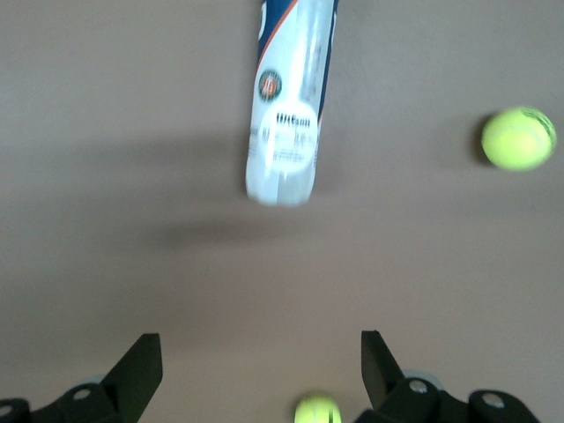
The Euclidean distance from the gripper fingertips to the can is 22.3 centimetres.
